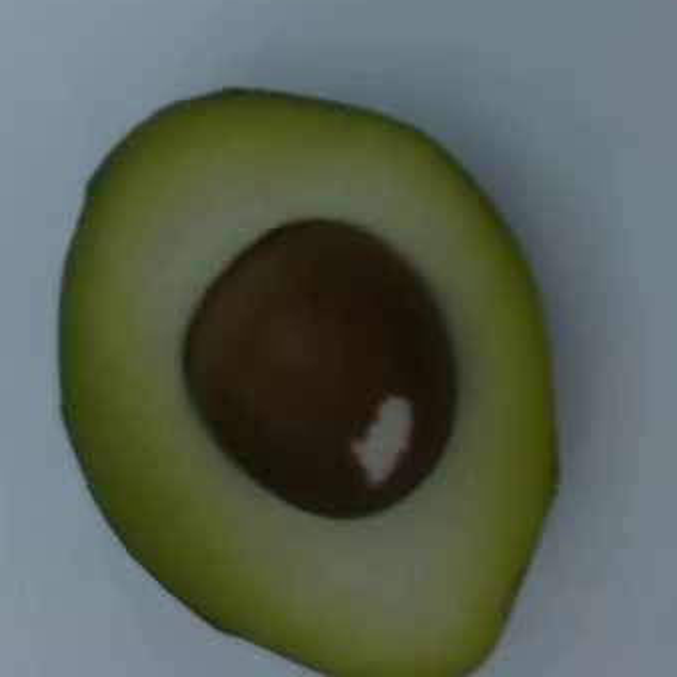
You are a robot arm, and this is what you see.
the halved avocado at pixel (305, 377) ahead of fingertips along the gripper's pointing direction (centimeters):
3.6
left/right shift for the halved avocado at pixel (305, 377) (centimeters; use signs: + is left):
-0.2
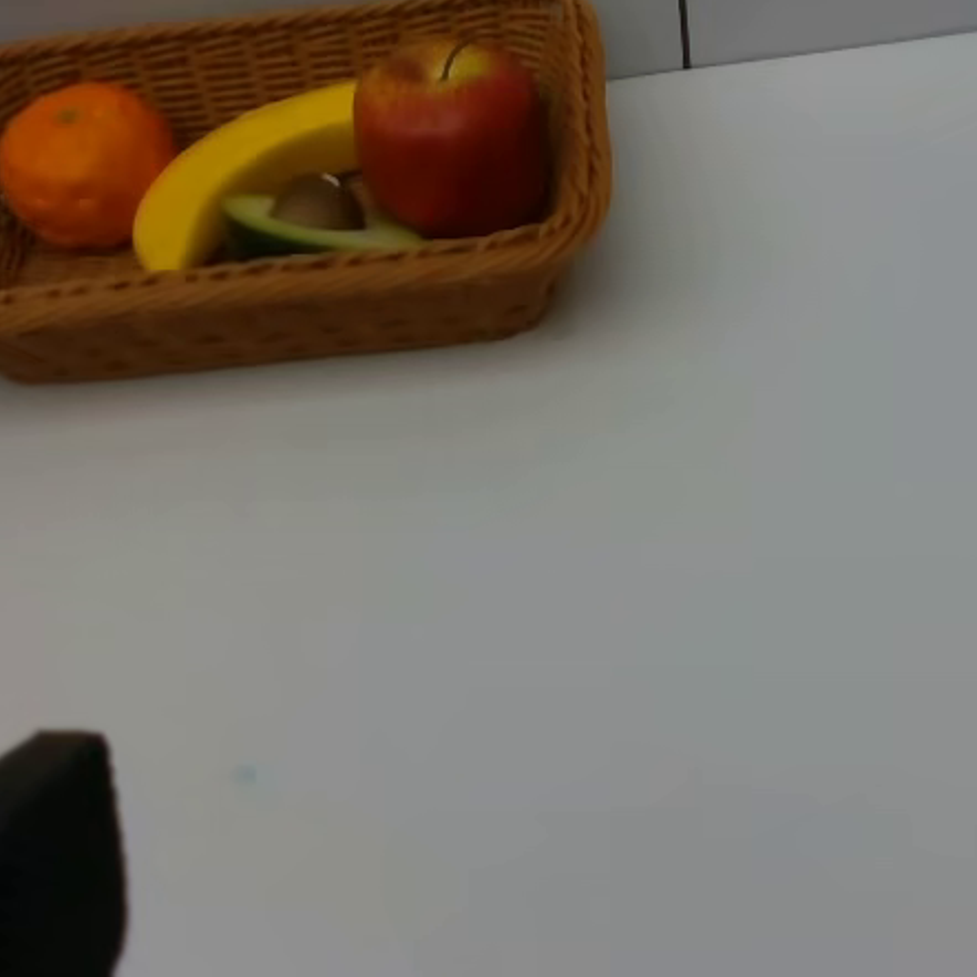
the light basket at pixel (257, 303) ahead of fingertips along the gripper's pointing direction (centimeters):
37.2
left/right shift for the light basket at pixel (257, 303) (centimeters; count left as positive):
+13.1
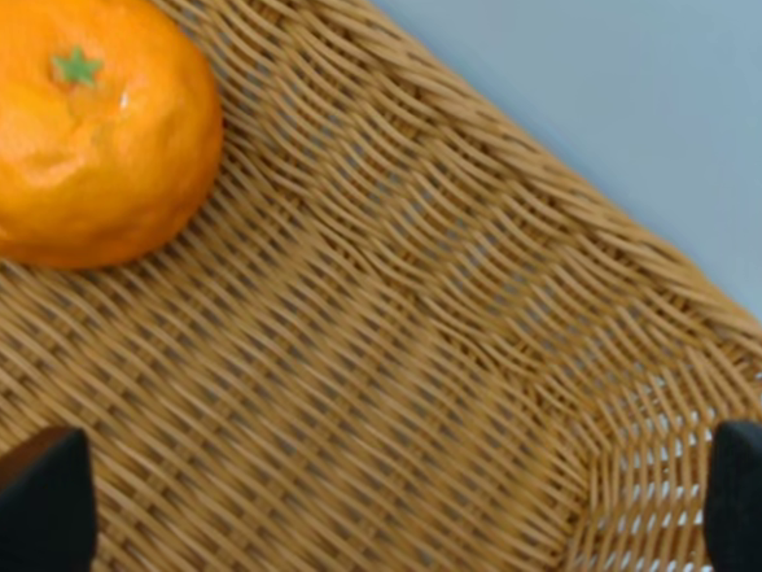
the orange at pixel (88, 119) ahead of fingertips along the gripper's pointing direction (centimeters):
8.3
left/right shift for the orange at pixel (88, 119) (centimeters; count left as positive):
+7.2
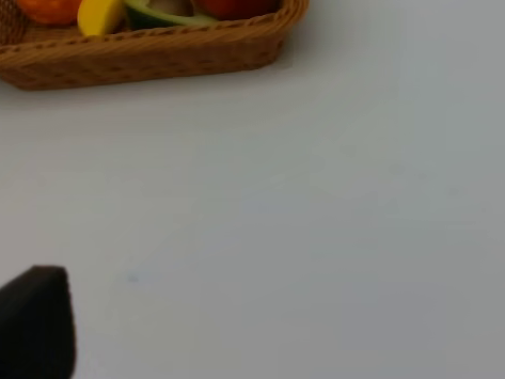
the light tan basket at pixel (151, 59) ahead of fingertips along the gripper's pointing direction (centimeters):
39.5
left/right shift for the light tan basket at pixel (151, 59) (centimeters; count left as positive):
+12.8
